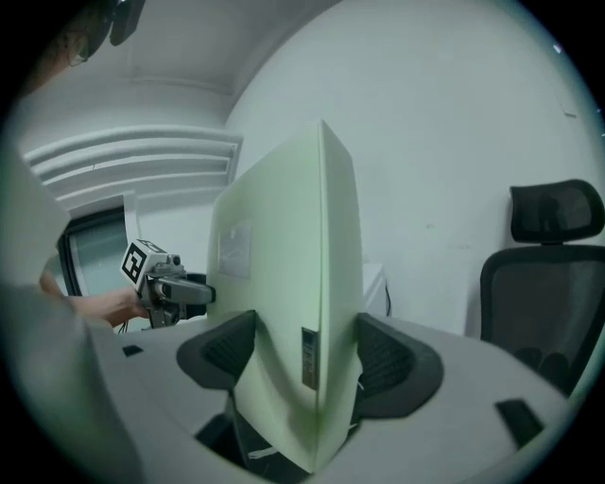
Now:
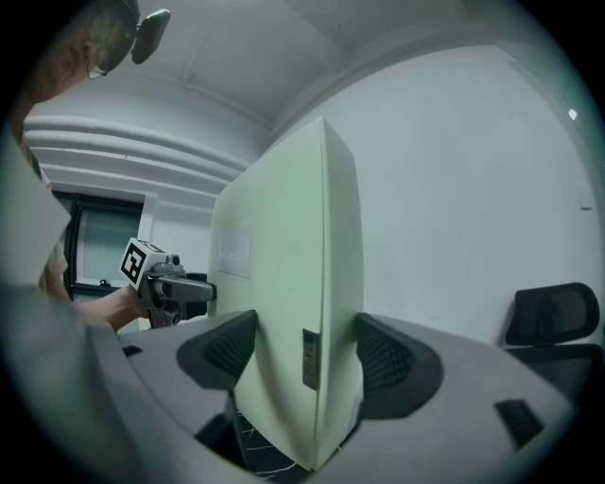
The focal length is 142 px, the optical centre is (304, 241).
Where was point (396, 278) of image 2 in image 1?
[380, 193]
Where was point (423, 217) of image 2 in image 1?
[394, 128]
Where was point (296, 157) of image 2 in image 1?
moved
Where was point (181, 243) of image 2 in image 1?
[170, 229]
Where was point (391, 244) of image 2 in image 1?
[368, 160]
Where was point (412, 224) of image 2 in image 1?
[385, 136]
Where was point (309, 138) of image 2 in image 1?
moved
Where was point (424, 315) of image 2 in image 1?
[417, 224]
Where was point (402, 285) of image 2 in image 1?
[387, 199]
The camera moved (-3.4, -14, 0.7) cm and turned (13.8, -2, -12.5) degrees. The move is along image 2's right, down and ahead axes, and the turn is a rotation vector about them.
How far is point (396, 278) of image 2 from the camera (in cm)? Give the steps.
In image 1: (380, 193)
Lens distortion: too large to triangulate
Depth by eye ≈ 49.2 cm
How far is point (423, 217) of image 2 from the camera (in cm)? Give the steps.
In image 1: (394, 128)
Lens distortion: too large to triangulate
Depth by eye ≈ 44.2 cm
